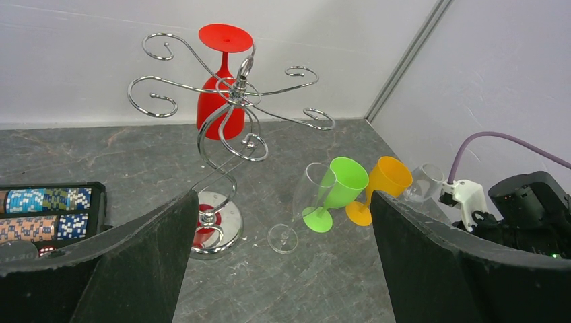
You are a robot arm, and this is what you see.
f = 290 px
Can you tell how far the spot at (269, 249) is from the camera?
About 23.1 inches

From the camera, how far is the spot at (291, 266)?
About 22.7 inches

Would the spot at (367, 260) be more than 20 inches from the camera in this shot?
Yes

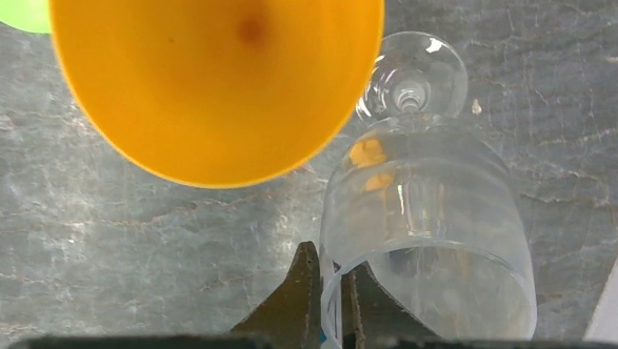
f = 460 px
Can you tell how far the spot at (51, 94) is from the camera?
About 10.9 inches

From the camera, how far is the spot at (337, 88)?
About 5.4 inches

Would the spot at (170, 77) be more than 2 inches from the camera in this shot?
Yes

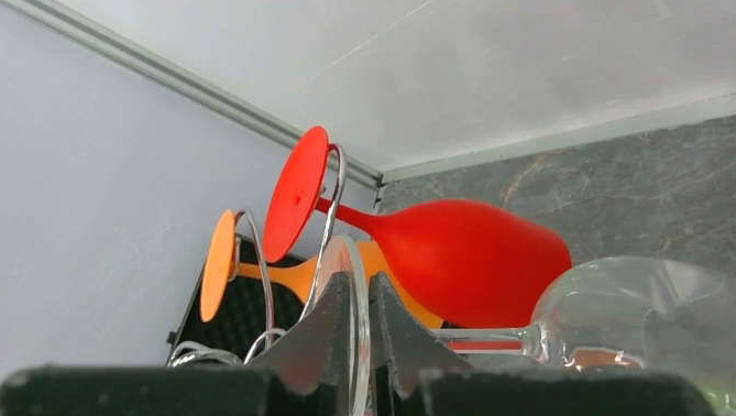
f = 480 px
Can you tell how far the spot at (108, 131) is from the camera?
About 26.2 inches

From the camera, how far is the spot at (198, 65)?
About 27.1 inches

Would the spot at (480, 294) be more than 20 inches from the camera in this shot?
No

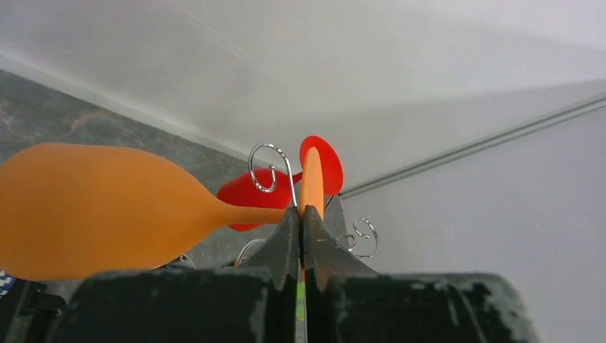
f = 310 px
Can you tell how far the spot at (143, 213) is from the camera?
About 5.3 inches

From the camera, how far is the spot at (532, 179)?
About 32.3 inches

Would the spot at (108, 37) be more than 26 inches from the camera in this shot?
No

